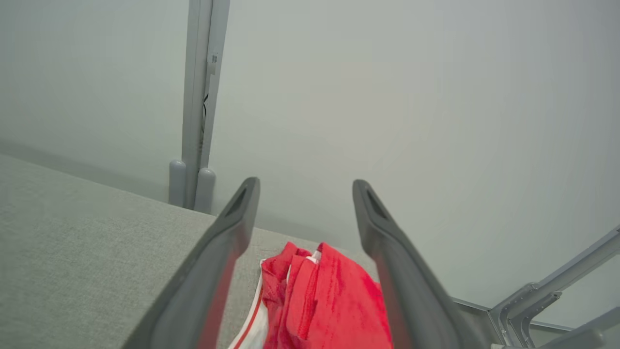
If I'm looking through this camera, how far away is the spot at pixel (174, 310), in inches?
around 2.1 inches
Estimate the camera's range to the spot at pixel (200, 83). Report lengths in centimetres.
around 48.1 centimetres
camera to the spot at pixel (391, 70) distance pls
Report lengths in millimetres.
around 451 millimetres
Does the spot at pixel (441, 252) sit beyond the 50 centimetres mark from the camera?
yes
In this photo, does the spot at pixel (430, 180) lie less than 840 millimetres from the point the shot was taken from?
yes
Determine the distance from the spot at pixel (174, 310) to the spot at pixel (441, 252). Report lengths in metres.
around 0.833 metres
